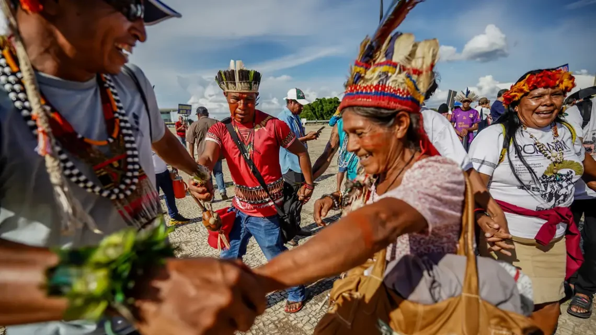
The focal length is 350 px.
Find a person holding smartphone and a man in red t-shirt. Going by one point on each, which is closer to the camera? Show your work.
Person holding smartphone: pixel (299, 134), depth ≈ 375.6 cm
Man in red t-shirt: pixel (264, 160), depth ≈ 217.2 cm
Compare the depths: 217.2 < 375.6
Closer: man in red t-shirt
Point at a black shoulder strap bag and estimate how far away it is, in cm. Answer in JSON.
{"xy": [288, 191], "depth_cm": 230.4}
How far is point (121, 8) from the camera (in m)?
0.947
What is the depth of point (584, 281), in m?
2.205
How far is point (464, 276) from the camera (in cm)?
101.5
